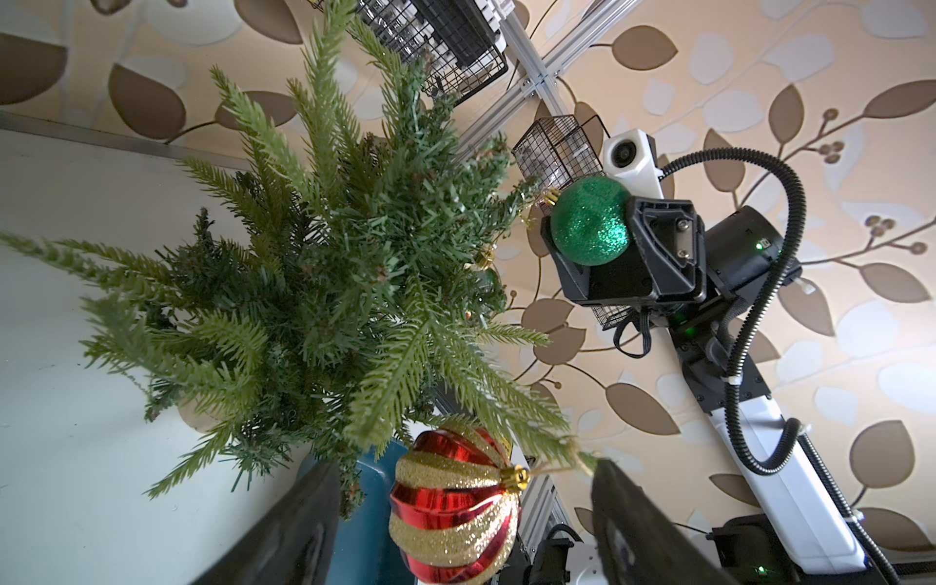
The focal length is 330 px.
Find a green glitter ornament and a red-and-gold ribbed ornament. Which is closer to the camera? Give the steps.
Green glitter ornament: pixel (590, 221), depth ≈ 22.9 cm
Red-and-gold ribbed ornament: pixel (456, 502), depth ≈ 15.7 cm
Depths: 15.7 < 22.9
Answer: red-and-gold ribbed ornament
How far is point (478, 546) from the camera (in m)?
0.155
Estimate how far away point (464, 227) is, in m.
0.174
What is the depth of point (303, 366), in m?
0.206
